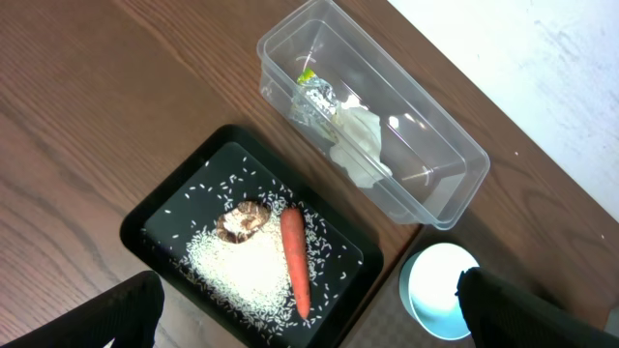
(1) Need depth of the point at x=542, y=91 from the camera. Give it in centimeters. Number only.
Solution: 50.6
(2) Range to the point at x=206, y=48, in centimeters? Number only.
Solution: 44.5
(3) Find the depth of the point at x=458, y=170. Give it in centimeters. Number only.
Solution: 44.5
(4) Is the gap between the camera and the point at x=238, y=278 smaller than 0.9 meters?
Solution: yes
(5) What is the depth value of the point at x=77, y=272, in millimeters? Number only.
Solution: 342
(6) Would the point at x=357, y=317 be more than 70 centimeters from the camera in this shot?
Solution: no
